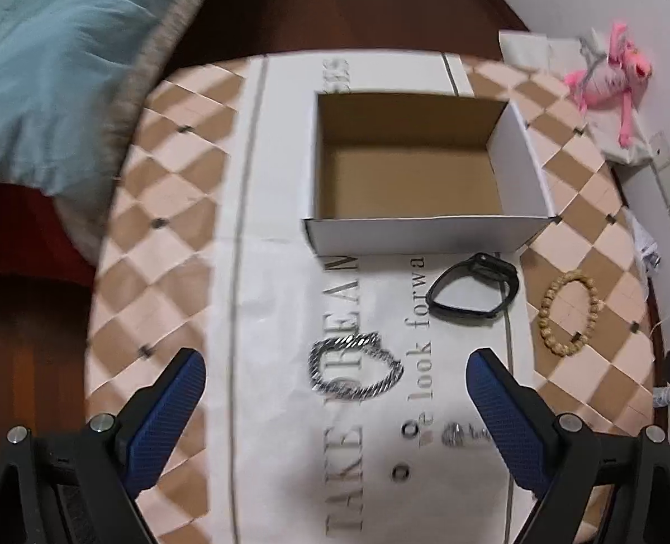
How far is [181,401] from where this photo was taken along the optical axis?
0.308ft

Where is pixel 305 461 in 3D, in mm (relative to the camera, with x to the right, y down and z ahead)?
(-22, 146, 234)

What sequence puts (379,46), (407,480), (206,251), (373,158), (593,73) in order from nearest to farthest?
(407,480) < (206,251) < (373,158) < (593,73) < (379,46)

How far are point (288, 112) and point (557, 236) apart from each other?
30.5 centimetres

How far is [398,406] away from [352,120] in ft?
0.805

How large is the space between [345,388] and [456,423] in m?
0.093

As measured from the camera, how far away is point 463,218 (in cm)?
22.2

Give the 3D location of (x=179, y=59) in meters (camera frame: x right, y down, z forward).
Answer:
(-0.583, -0.785, 1.004)

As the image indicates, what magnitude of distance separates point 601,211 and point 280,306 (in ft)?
1.139

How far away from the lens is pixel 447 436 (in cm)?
23.6

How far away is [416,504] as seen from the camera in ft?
0.720

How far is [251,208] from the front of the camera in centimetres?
30.0

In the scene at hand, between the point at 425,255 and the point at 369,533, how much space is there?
0.237m

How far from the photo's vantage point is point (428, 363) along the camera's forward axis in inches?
10.03

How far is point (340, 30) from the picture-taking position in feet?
3.341

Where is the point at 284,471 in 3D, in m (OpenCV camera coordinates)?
(-0.038, 0.155, 0.232)

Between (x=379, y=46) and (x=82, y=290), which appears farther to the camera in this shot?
(x=379, y=46)

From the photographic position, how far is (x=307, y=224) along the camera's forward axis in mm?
224

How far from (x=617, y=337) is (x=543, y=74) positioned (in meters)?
0.356

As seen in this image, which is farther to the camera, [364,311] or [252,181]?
[252,181]

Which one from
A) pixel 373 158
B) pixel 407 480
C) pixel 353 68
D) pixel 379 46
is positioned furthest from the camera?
pixel 379 46

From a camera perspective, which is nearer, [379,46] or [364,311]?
[364,311]

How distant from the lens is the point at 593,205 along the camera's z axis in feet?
0.951
